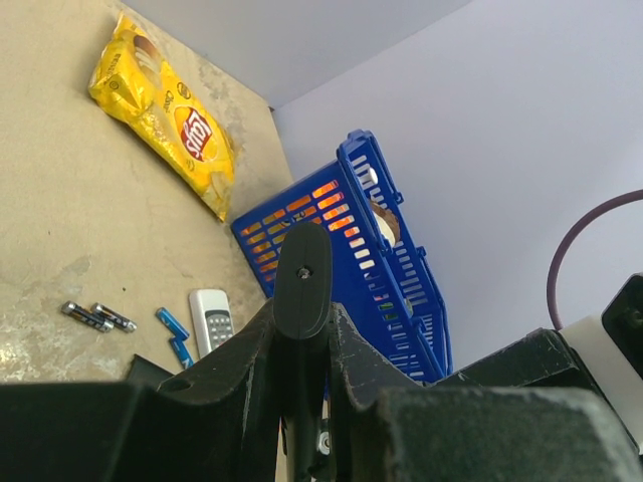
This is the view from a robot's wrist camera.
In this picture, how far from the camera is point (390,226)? Somewhere near 66.7 centimetres.
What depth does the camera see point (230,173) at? It's roughly 57.6 centimetres from the lens.
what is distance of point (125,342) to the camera 35.3 centimetres, roughly.
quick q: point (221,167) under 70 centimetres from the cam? Yes
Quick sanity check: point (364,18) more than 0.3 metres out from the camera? Yes
